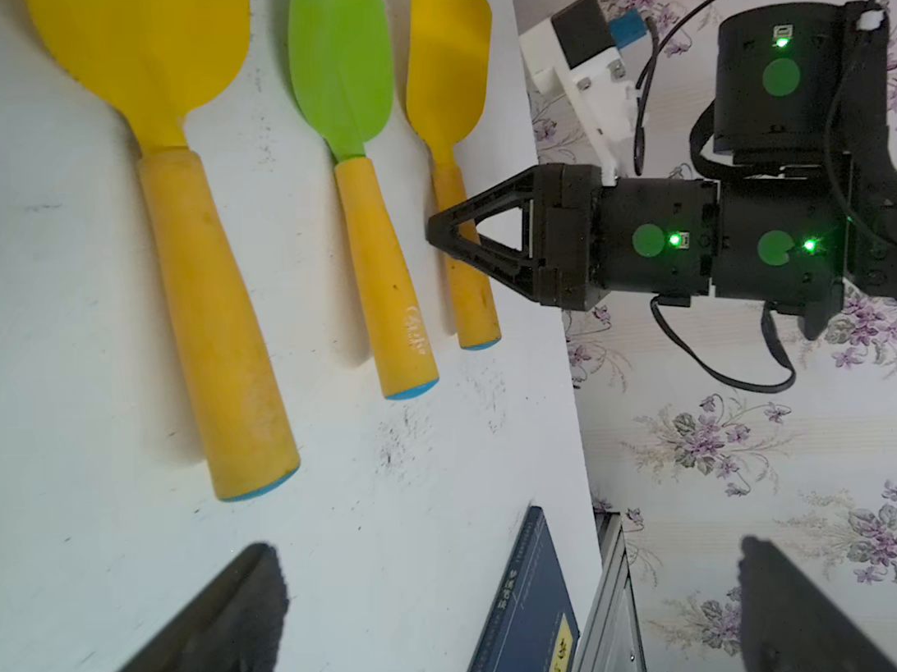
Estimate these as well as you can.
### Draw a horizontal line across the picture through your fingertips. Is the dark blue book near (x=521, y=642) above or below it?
below

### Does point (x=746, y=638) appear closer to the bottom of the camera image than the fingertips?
yes

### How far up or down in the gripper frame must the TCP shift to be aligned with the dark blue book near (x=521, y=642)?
down: 11.4 in

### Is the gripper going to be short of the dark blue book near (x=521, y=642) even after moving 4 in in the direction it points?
yes

